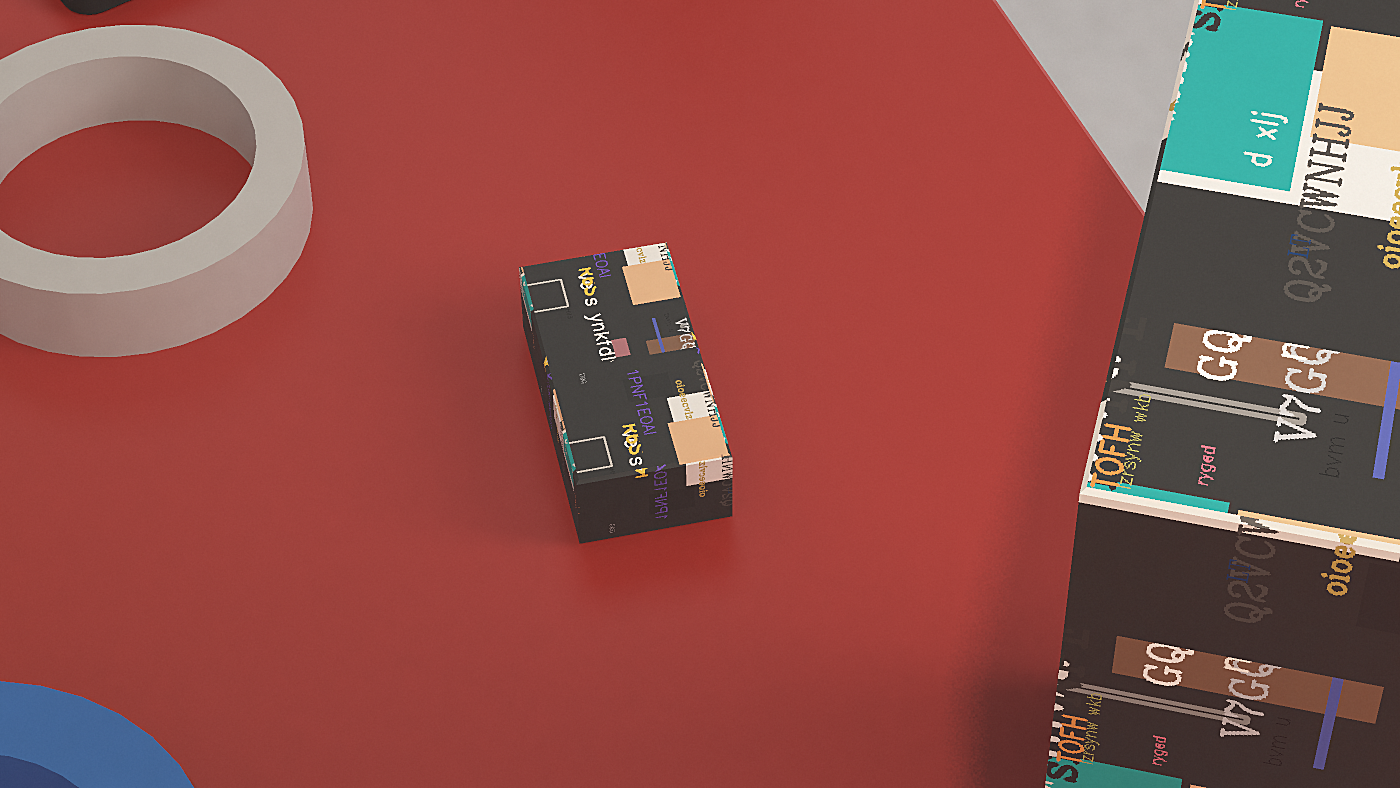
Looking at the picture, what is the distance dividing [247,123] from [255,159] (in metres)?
0.021

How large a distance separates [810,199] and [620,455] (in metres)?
0.124

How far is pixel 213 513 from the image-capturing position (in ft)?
2.776

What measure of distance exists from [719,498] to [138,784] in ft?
0.569

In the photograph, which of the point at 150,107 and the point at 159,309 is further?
the point at 150,107

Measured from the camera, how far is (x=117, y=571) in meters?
0.834

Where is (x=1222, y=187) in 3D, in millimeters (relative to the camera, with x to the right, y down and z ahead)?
(80, -32, 519)

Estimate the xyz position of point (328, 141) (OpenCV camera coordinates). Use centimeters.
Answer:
(-10.2, -7.0, 93.4)

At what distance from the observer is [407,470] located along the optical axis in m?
0.855

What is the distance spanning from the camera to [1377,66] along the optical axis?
0.536 meters

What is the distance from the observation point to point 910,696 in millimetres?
807

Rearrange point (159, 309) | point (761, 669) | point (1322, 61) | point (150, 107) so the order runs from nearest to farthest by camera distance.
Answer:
1. point (1322, 61)
2. point (761, 669)
3. point (159, 309)
4. point (150, 107)

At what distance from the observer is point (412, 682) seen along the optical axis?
2.660ft

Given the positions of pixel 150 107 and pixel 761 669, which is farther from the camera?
pixel 150 107

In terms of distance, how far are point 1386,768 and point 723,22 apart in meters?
0.494

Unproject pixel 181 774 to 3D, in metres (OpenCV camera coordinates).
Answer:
(-0.112, 0.083, 0.735)

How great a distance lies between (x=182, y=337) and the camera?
88.2cm

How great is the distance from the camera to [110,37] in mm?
927

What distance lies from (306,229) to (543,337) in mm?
91

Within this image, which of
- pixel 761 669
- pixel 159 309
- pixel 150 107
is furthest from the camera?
pixel 150 107

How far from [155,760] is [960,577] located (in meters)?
0.208

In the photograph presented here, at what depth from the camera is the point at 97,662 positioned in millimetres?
816
